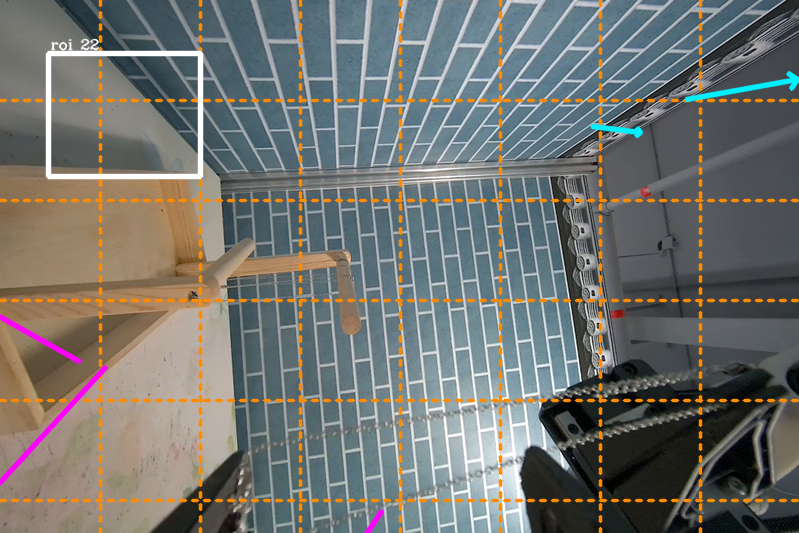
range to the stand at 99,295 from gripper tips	20.0 cm
